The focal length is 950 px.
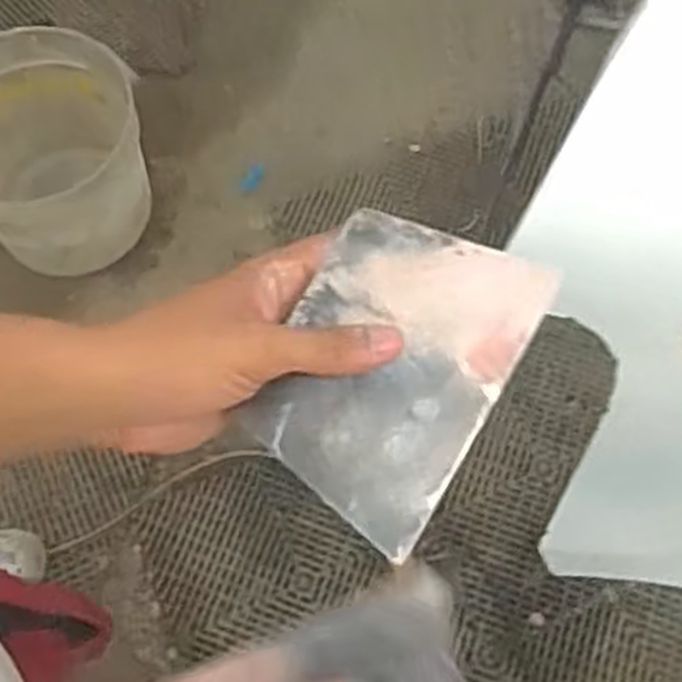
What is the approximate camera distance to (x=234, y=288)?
0.431 meters

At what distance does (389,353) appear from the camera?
1.393 feet

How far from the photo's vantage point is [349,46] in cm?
180.4

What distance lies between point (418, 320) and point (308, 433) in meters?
0.071

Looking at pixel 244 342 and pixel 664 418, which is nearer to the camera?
pixel 244 342

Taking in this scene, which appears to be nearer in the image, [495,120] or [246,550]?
[246,550]

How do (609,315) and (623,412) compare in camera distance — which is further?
(623,412)

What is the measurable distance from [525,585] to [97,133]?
3.341 feet

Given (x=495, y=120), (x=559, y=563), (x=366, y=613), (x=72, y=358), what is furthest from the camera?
(x=495, y=120)

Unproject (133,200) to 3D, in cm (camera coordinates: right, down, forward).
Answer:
(-31.1, -21.1, 142.4)

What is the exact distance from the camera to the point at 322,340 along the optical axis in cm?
42.0

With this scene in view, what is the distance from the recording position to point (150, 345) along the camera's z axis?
408 mm

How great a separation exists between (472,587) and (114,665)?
533 mm

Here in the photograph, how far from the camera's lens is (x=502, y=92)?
1.723 meters

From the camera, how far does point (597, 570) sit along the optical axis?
3.562 feet

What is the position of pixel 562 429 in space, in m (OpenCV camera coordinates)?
(0.347, 0.137, 1.504)

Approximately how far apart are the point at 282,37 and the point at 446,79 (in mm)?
324

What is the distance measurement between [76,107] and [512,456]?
92.1 cm

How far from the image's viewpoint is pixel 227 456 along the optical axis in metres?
1.490

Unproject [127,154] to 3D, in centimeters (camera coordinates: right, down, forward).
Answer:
(-31.0, -27.1, 137.2)

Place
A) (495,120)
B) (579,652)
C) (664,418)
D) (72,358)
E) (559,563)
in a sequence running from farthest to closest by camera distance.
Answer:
(495,120)
(579,652)
(559,563)
(664,418)
(72,358)

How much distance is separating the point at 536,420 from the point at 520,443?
4.5cm

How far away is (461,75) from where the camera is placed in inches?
69.15
